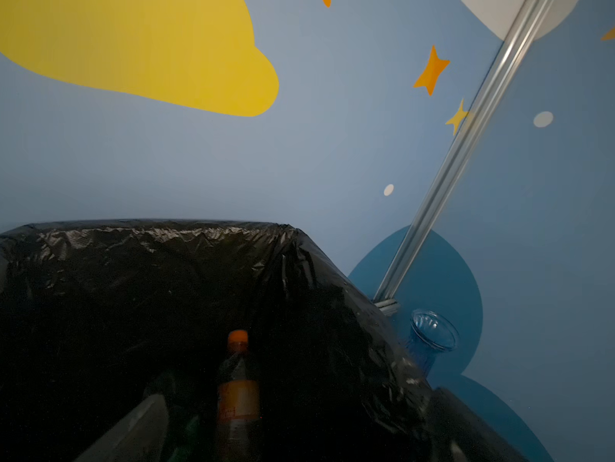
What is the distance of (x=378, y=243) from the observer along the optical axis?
0.631 metres

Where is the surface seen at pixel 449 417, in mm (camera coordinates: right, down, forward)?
(43, 52, 76)

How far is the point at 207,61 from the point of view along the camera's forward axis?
0.264m

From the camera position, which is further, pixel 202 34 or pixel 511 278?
pixel 511 278

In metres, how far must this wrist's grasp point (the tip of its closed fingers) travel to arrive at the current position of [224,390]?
0.287

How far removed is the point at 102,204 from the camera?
0.269 meters

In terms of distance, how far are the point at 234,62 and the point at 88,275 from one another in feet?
0.795

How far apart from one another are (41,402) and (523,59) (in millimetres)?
813

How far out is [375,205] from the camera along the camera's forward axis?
1.789ft

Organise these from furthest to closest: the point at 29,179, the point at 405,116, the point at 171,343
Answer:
the point at 405,116 → the point at 171,343 → the point at 29,179

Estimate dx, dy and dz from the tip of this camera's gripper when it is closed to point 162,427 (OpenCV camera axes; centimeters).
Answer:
(-4.4, 0.5, -0.9)

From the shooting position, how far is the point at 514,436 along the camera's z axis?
1.784 feet

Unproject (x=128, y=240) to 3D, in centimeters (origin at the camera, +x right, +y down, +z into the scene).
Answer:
(-17.1, 0.9, 23.8)

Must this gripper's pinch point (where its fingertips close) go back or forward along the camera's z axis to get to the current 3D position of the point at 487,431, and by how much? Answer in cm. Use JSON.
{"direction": "back", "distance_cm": 2.2}

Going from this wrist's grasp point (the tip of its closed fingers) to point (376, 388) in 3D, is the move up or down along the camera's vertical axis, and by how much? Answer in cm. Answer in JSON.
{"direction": "down", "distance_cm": 5.8}

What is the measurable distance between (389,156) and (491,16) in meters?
0.236

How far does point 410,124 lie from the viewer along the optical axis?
477 millimetres

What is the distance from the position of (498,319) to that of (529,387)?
0.422 feet

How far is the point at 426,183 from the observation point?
23.83 inches

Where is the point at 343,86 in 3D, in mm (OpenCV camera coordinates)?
(48, -180, 367)

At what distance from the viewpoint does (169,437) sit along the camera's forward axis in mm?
298

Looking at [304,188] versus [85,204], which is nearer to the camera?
[85,204]

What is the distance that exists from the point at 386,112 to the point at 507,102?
0.280m

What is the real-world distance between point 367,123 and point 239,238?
26.5 cm

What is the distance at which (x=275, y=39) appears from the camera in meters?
0.290

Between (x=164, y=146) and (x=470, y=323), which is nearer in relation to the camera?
(x=164, y=146)

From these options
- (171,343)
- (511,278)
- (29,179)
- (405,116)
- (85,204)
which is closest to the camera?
(29,179)
